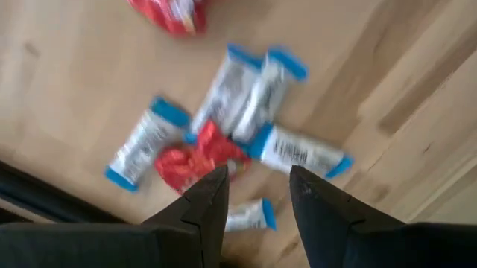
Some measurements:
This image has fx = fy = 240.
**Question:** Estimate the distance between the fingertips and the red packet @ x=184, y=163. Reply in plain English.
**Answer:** Approximately 11.8 centimetres.

